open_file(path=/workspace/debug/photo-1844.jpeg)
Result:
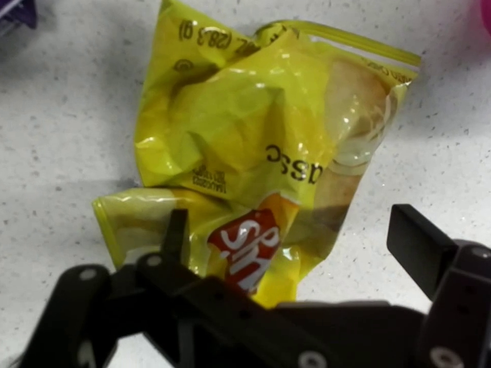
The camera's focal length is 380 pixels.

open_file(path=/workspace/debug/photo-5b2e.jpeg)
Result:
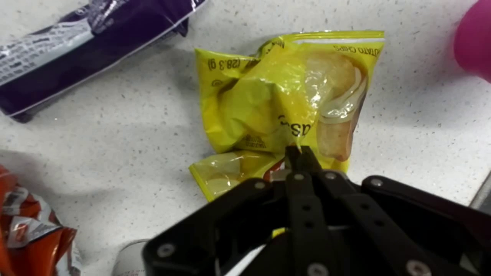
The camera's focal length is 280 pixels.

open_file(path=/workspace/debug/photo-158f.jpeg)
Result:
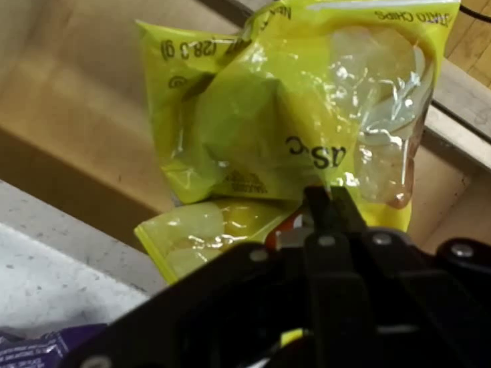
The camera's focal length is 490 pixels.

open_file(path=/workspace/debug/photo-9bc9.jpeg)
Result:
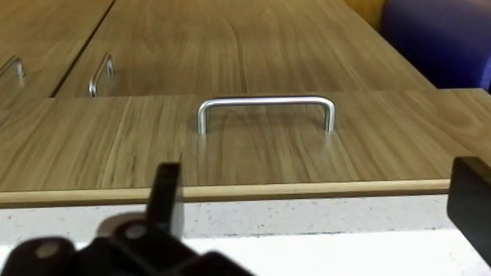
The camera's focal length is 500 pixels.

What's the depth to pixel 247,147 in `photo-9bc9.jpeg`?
38.3 centimeters
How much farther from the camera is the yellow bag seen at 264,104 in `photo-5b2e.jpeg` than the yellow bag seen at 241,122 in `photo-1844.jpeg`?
2.8 centimeters
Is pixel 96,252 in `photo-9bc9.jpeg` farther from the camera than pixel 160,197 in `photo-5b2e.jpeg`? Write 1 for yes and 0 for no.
0
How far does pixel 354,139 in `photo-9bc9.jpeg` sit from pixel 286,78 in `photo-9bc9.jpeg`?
20.7 centimeters
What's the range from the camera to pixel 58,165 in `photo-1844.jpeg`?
16.1 centimeters
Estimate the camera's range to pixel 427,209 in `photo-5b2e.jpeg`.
10.4 centimeters
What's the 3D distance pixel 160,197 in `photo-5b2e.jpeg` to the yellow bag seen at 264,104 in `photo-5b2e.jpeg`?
12.4 centimeters
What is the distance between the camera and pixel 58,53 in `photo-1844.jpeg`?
14.1 centimeters
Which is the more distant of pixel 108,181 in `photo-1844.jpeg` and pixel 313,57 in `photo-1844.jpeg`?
pixel 108,181 in `photo-1844.jpeg`
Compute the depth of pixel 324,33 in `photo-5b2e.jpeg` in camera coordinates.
16.3 centimeters
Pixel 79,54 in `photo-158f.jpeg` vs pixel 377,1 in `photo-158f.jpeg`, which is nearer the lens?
pixel 377,1 in `photo-158f.jpeg`
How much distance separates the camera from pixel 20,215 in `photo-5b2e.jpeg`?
17.4 centimeters
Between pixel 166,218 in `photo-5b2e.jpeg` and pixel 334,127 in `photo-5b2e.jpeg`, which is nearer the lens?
pixel 334,127 in `photo-5b2e.jpeg`
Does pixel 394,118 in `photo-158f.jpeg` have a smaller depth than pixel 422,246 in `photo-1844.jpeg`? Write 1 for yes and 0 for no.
0
